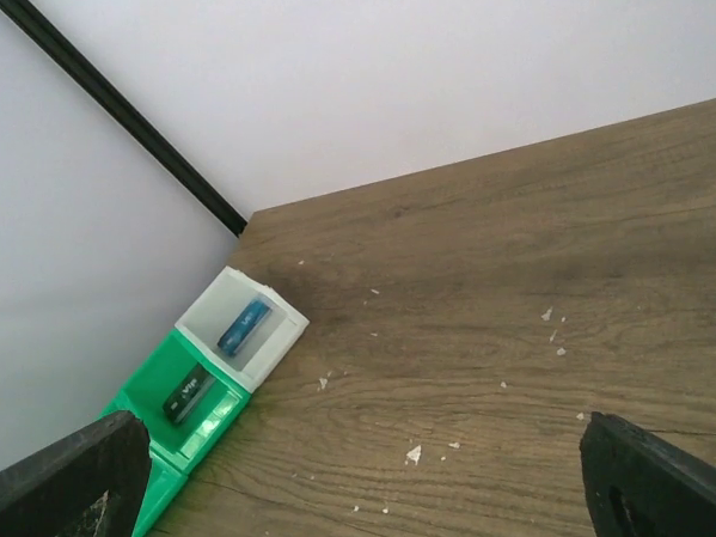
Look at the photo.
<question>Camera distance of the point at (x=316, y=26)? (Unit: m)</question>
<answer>Approx. 0.614 m.</answer>
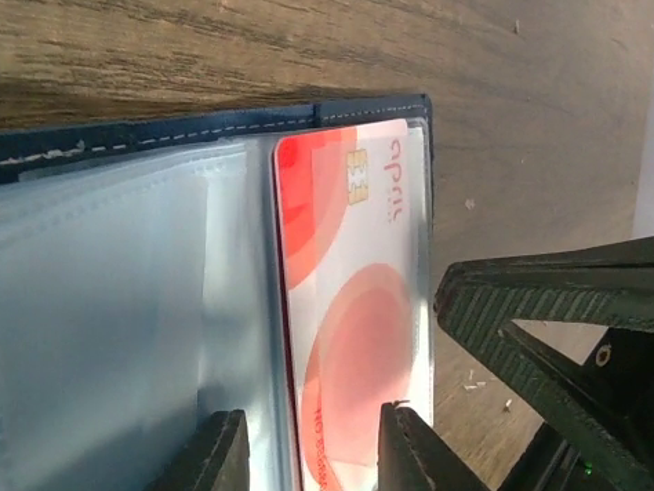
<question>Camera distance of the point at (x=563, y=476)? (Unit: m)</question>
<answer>Approx. 0.382 m.</answer>
